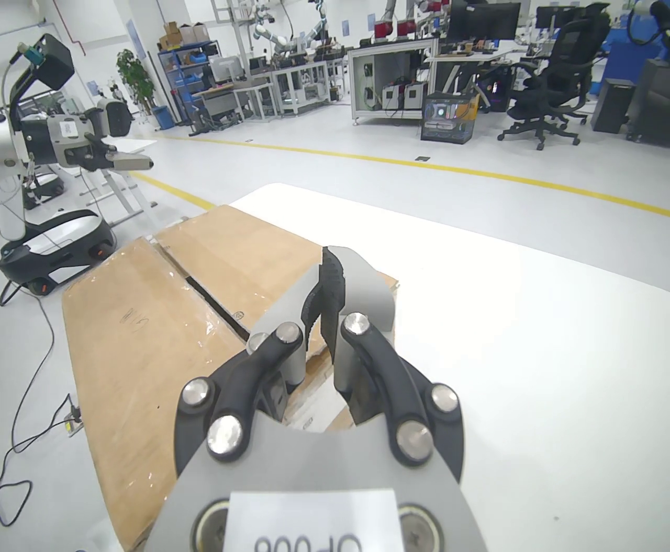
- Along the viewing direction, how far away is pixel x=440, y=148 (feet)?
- About 8.1 feet from the camera.
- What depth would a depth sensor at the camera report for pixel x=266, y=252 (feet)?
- That's 0.9 feet.
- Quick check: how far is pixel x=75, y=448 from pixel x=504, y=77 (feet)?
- It's about 16.3 feet.
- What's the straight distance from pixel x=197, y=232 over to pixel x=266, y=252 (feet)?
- approx 0.4 feet
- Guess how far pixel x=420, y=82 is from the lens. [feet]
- The depth is 9.4 feet.
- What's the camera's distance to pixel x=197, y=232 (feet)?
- 1.1 feet, roughly.
